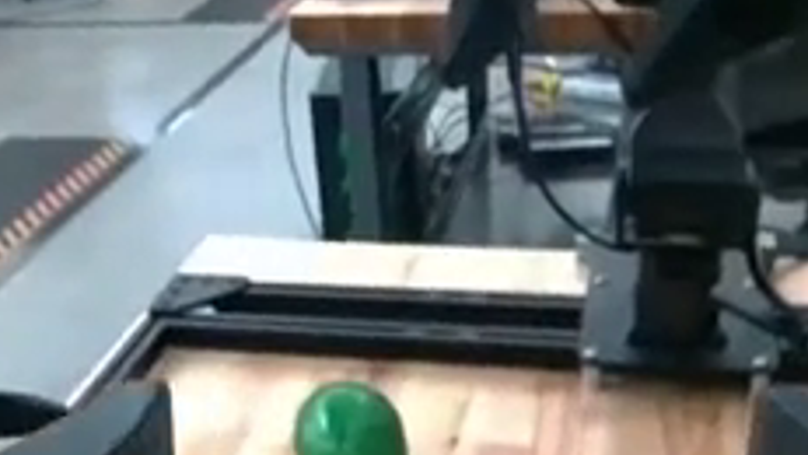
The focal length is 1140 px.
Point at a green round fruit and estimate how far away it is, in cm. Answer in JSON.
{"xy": [348, 446], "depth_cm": 64.6}
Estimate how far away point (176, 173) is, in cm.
373.0
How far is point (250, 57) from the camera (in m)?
4.725
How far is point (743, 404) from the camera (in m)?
0.738
